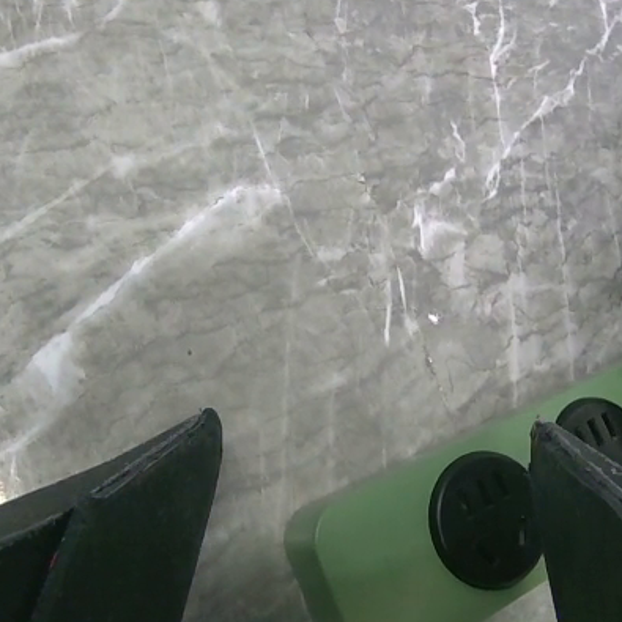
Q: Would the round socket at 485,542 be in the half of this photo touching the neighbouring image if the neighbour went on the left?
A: no
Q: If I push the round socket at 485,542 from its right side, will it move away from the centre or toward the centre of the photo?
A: toward the centre
